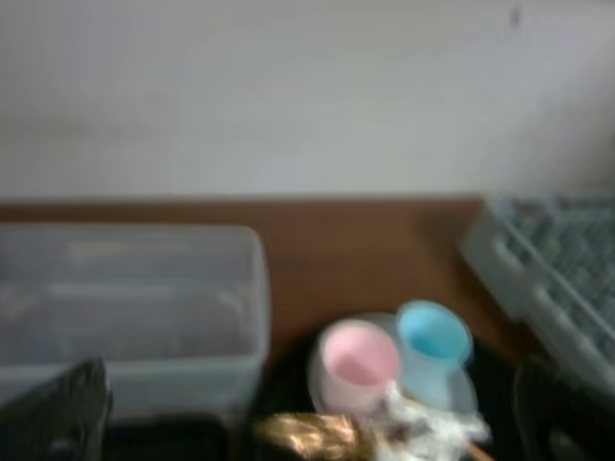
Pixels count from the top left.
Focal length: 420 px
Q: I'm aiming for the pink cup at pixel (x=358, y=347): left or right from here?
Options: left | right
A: right
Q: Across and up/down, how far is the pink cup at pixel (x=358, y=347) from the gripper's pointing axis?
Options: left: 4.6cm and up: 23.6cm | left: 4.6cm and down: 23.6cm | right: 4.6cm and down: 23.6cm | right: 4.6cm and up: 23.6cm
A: right: 4.6cm and down: 23.6cm
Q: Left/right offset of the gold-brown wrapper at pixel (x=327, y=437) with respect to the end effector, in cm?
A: right: 1.2cm
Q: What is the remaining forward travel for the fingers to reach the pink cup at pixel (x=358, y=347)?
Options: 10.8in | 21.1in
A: 10.8in
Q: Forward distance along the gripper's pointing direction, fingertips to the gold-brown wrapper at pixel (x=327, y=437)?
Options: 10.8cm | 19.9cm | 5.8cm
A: 19.9cm
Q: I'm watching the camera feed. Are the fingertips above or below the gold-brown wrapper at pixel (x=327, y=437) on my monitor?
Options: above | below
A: above
